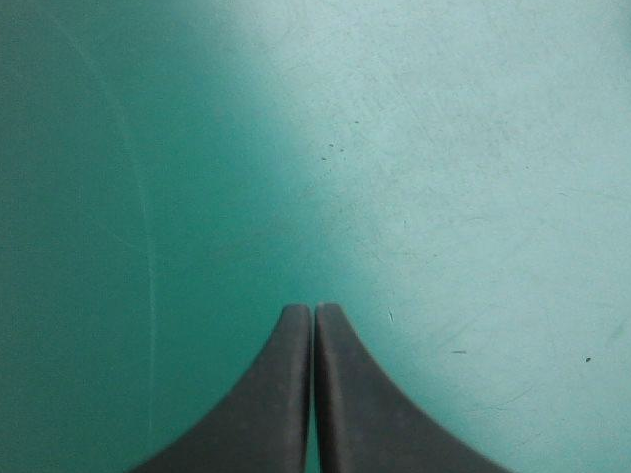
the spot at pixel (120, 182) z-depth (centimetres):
43
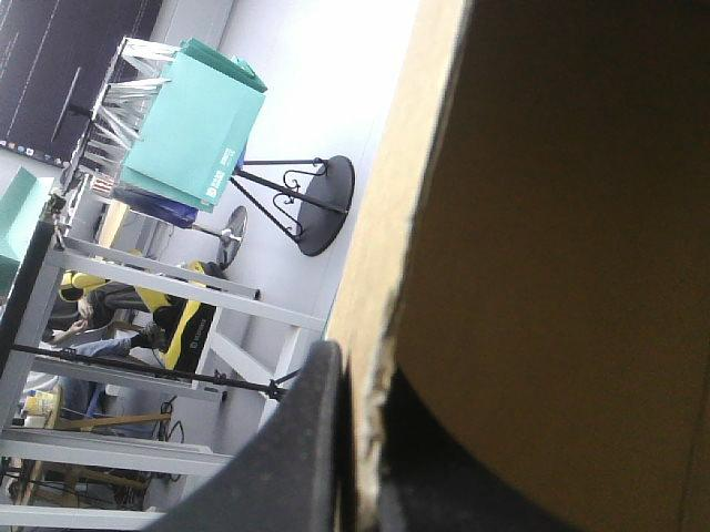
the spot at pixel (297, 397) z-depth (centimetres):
9
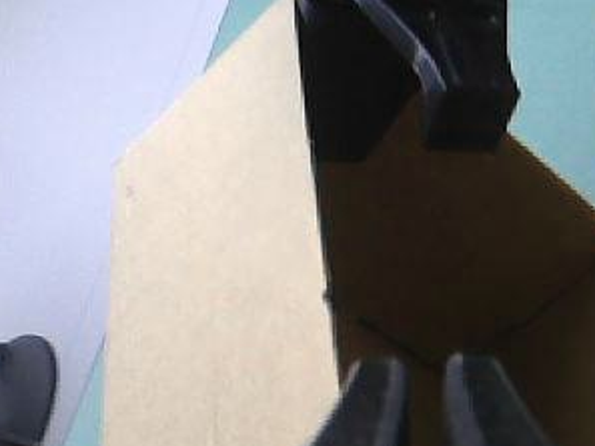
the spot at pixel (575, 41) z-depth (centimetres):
47
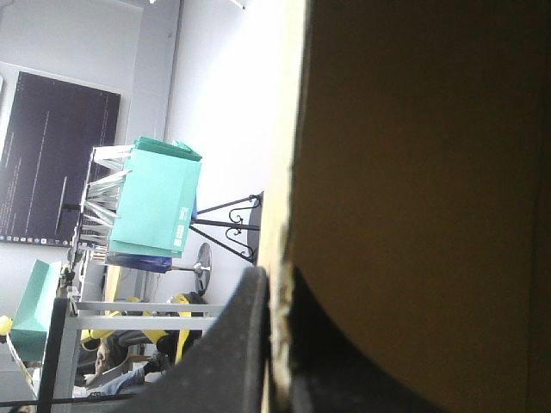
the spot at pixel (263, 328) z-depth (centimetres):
9
